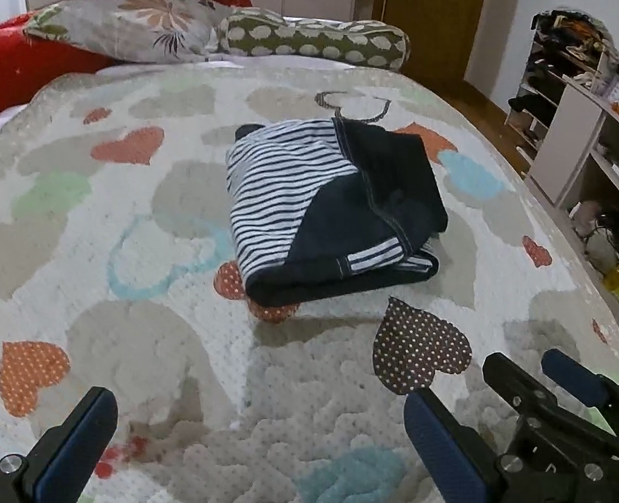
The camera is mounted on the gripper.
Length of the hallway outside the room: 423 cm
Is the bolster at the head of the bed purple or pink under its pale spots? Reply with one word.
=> Green
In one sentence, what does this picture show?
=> It shows a folded striped garment lying on a bed with a heart-patterned quilt, with dark gripper parts in the foreground.
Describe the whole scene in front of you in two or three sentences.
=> A folded black and white striped garment lies on a bed covered with a pale quilt printed with colourful hearts. Pillows and a spotted bolster rest at the far end, and a cluttered rack and a pale piece of furniture stand to the right. Dark gripper parts show along the bottom edge of the view.
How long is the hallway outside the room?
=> 423 cm
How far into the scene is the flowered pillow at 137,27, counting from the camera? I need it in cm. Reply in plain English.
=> 50.2 cm or so.
